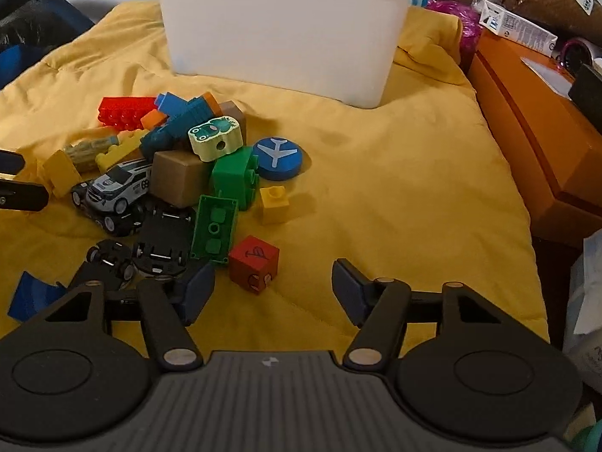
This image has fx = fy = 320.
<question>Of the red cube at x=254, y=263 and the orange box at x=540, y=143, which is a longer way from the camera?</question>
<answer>orange box</answer>
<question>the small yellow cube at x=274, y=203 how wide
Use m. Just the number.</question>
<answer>0.016</answer>
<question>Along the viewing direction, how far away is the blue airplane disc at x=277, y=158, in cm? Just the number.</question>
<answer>22.9</answer>
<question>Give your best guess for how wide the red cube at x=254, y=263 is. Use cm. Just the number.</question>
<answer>2.8</answer>
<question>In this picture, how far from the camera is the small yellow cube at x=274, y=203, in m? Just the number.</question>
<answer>0.188</answer>
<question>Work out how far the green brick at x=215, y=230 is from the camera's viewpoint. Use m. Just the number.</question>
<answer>0.174</answer>
